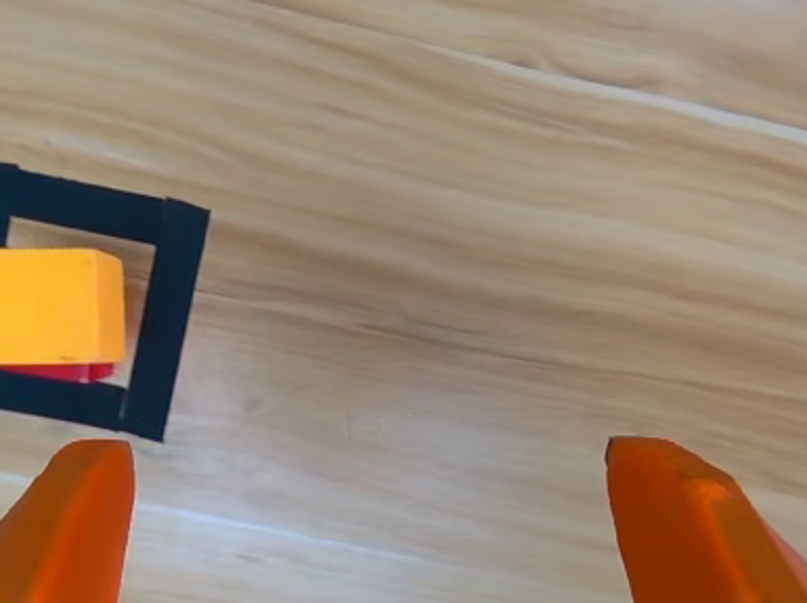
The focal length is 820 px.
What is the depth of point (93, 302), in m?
0.274
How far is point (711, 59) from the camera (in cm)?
34.9
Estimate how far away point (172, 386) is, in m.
0.358
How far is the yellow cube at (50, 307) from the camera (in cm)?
27.6
